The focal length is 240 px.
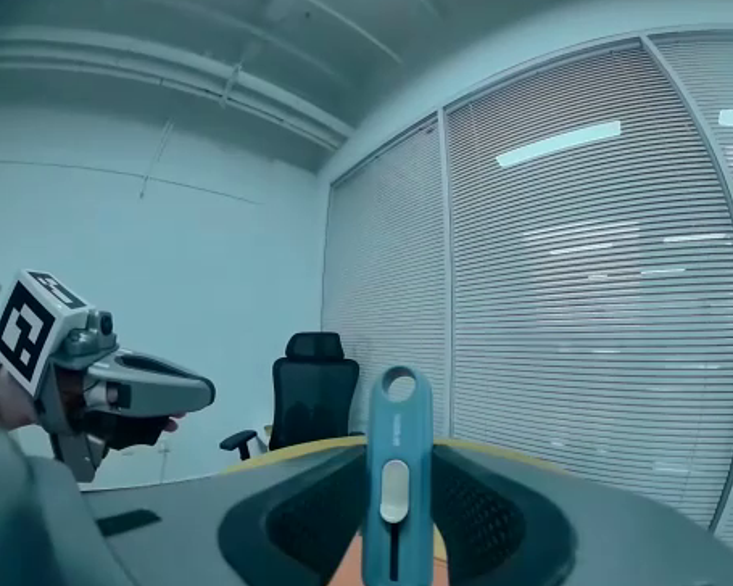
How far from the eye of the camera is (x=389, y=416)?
0.094 meters

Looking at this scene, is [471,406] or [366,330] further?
[366,330]

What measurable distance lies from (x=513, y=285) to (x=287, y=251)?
1684 millimetres

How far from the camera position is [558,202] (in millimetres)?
698

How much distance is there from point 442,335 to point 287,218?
5.331ft

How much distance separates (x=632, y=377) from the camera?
432 mm

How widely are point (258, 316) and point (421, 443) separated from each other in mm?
1882

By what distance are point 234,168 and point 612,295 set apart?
7.965 ft

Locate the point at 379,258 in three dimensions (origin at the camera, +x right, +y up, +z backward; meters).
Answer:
(0.071, 0.200, -1.411)

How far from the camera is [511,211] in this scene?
0.837 meters

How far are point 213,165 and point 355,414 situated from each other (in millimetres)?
2099

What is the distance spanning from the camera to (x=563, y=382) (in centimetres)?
59.5

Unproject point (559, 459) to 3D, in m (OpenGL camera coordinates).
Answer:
(0.630, -0.541, -0.532)

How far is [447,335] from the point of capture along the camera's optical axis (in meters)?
0.970

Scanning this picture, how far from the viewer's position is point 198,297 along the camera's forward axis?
1.568m

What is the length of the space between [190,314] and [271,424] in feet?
3.188

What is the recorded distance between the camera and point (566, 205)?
67.4cm

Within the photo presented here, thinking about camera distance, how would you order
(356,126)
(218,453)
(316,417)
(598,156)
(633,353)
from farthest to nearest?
(356,126) > (218,453) > (316,417) > (598,156) > (633,353)

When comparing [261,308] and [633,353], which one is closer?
[633,353]

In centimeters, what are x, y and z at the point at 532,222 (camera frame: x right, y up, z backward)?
(59.2, 27.9, -76.8)

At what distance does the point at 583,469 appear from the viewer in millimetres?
461

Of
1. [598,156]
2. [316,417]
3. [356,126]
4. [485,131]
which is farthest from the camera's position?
[356,126]
